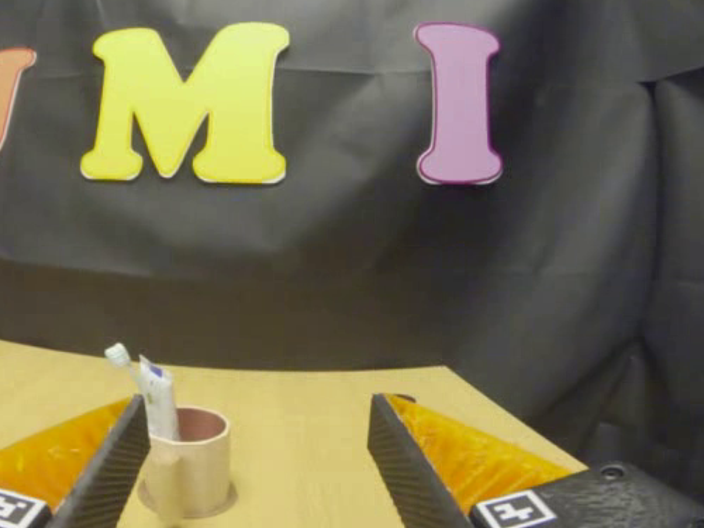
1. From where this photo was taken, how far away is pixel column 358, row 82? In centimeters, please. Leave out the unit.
69.2
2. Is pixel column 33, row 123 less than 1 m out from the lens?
Yes
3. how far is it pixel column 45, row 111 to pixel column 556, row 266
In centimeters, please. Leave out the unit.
101.3
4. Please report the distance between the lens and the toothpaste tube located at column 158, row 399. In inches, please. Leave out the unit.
12.3
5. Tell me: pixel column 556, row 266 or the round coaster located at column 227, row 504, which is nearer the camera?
round coaster located at column 227, row 504
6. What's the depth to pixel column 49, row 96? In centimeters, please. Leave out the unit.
66.0
